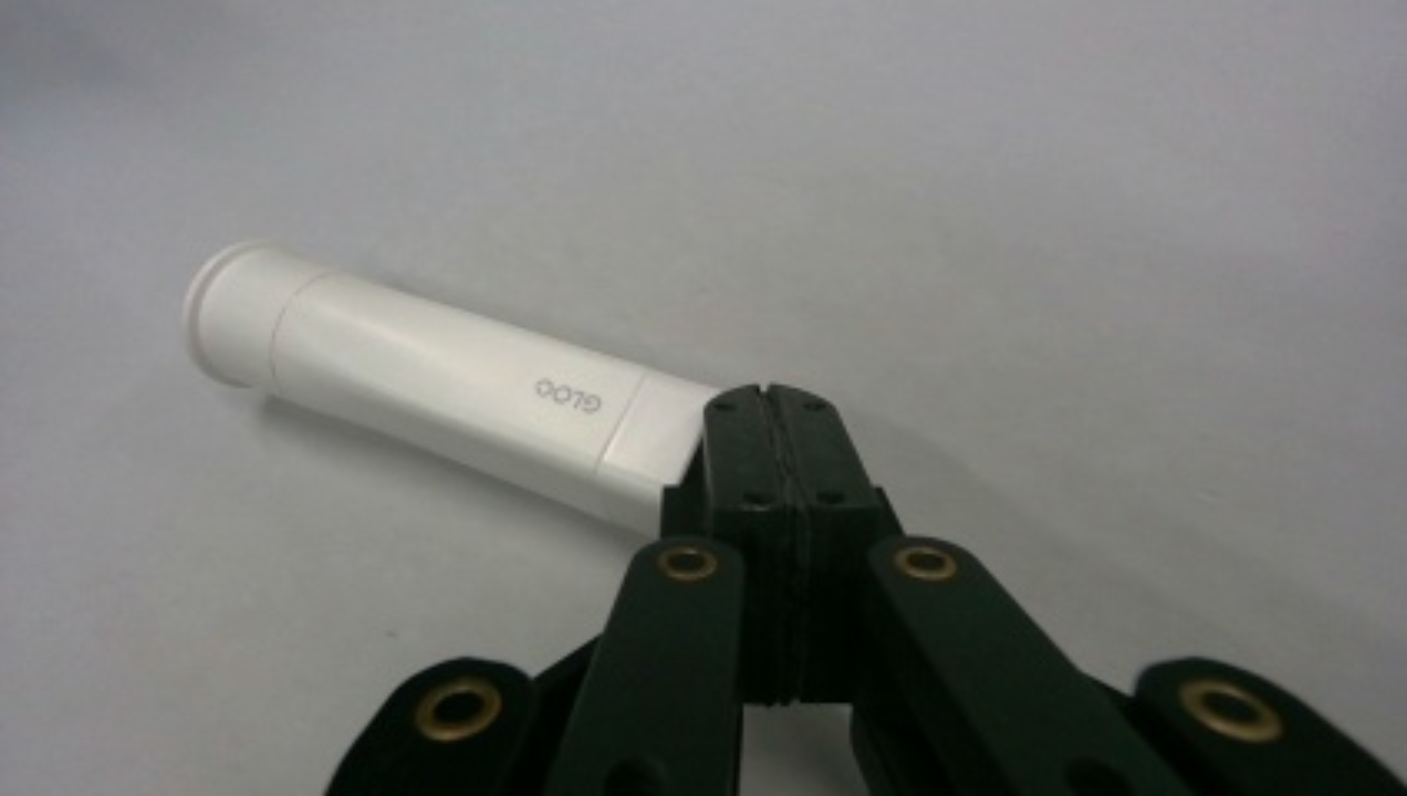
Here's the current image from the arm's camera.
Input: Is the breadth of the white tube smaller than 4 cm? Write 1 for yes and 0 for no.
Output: 1
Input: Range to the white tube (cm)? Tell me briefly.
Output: Around 9.3 cm.
